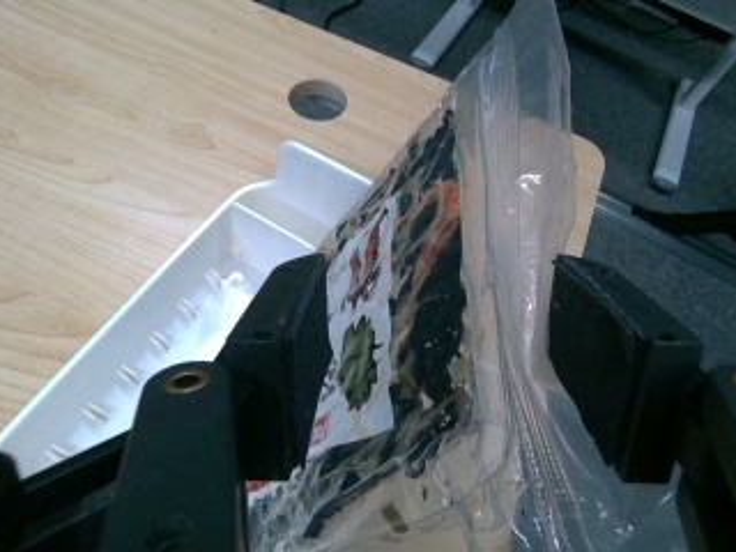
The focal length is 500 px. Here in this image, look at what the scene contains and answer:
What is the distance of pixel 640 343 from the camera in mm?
71

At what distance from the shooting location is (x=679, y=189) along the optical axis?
4.195ft

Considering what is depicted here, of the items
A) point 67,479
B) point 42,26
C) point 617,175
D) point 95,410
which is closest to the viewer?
point 67,479

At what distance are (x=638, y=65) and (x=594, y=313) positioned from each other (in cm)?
176.6

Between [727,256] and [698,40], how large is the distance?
892mm

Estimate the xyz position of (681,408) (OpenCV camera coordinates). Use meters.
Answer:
(0.046, 0.019, 0.071)

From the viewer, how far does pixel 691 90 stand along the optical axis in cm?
137.4

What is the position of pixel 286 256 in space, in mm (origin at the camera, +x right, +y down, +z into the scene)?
(-49, -12, 307)

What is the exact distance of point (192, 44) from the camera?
0.443 m

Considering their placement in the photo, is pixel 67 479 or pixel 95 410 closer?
pixel 67 479

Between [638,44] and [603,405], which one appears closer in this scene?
[603,405]

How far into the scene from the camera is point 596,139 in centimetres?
133.2

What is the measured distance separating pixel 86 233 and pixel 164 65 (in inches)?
6.70

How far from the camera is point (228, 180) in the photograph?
0.378m

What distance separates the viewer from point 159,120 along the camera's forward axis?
0.399 meters

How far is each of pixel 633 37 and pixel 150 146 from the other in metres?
1.711

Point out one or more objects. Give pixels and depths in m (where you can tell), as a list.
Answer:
- clear snack bag (426, 286)
- white tray (254, 217): 0.298 m

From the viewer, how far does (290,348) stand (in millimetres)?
74
